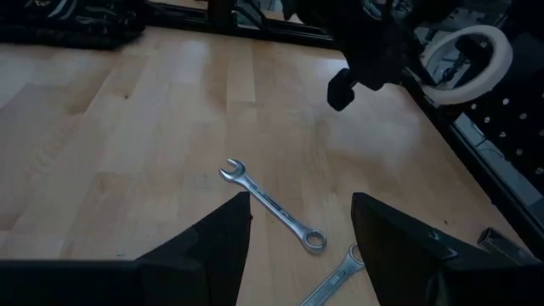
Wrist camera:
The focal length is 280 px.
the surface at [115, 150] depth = 301 millimeters
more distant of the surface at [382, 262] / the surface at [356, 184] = the surface at [356, 184]
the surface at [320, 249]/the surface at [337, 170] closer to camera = the surface at [320, 249]
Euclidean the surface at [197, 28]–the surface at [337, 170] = 406 millimeters
